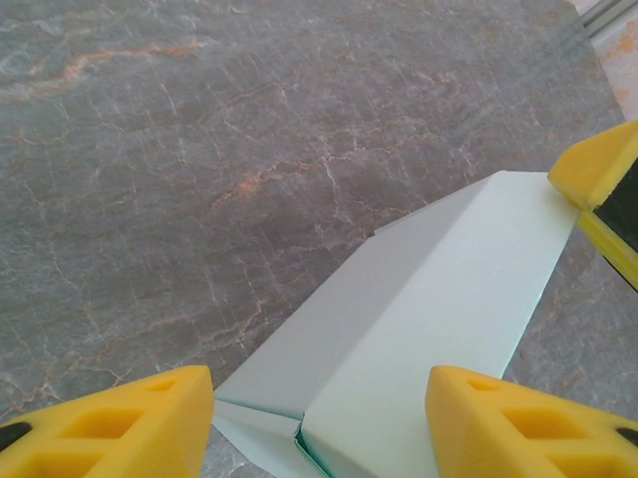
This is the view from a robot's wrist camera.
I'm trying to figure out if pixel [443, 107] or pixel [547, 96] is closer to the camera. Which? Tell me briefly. It's pixel [443, 107].
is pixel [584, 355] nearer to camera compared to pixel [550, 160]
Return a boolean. True
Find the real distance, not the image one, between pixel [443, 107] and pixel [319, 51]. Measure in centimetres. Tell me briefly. I'd say 12.7 centimeters.
